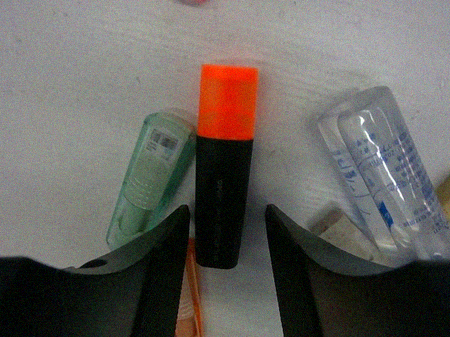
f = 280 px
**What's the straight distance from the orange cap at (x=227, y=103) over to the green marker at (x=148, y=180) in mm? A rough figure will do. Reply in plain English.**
55mm

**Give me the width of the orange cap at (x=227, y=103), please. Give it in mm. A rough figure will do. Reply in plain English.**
The orange cap at (x=227, y=103): about 25mm.

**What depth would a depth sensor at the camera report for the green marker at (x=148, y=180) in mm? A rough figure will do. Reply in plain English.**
139mm.

